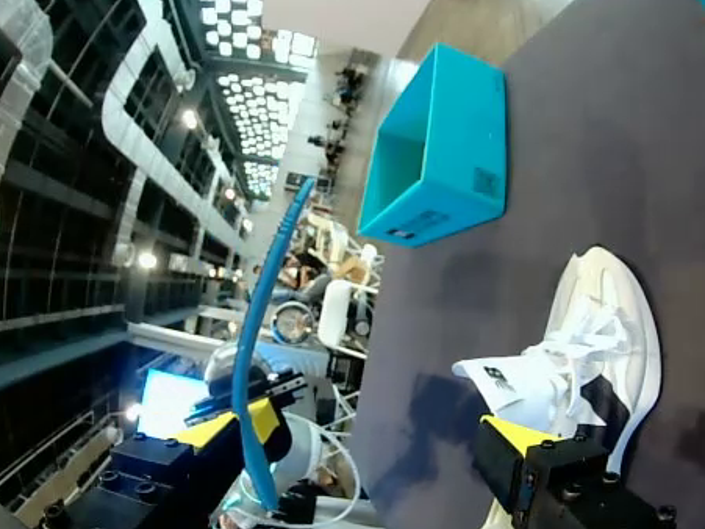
Operator: Which is the closer of the two, point <116, 454> or the shoe at <574, 388>?
Robot: Point <116, 454>
Operator: Which would the camera see as farther away: point <408, 130> or point <147, 188>?
Robot: Point <147, 188>
Operator: Is distance camera to the insole at <241, 371> smaller than 24 centimetres? (yes/no)
Robot: Yes
